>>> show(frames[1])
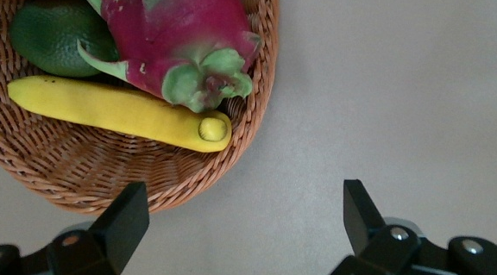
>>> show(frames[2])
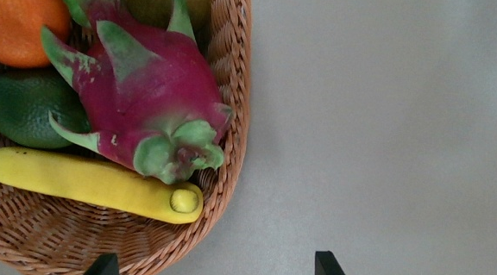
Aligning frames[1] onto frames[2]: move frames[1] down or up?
down
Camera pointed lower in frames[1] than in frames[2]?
yes
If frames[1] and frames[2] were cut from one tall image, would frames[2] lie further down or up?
up
